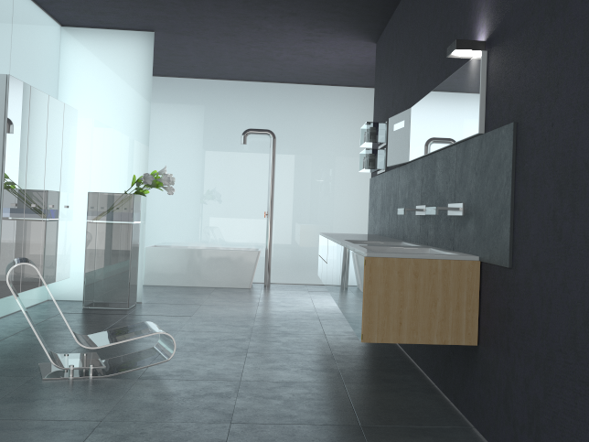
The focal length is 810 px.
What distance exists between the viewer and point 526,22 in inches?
168

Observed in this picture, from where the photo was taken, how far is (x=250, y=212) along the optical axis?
15.3 metres

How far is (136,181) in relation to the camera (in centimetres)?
1051

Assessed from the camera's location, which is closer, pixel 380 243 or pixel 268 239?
pixel 380 243

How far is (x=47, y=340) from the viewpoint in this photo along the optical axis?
8033 millimetres

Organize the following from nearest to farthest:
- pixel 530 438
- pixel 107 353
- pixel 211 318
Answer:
pixel 530 438
pixel 107 353
pixel 211 318

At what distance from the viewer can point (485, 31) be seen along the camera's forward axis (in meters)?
5.15

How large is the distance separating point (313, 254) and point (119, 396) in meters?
9.71

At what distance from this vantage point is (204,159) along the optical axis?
15249 millimetres

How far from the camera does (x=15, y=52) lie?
9532 mm

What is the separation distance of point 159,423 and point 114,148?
693 cm

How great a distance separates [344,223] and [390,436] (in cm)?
1051

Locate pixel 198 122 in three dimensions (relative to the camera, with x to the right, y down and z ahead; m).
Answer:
(-1.79, -1.85, 15.25)

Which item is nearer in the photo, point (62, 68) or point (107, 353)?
point (107, 353)

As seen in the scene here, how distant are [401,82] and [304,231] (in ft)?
22.1

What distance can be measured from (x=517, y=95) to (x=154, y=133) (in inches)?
454

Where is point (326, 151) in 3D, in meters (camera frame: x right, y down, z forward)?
(0.62, -1.31, 15.29)

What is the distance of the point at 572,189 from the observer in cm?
350

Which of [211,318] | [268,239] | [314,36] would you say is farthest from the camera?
[268,239]

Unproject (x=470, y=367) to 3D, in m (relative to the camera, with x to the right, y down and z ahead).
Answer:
(1.15, 0.95, 5.25)

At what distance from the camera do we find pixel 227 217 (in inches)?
601

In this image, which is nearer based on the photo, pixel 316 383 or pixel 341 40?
pixel 316 383

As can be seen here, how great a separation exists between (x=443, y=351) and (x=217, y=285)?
27.4 feet
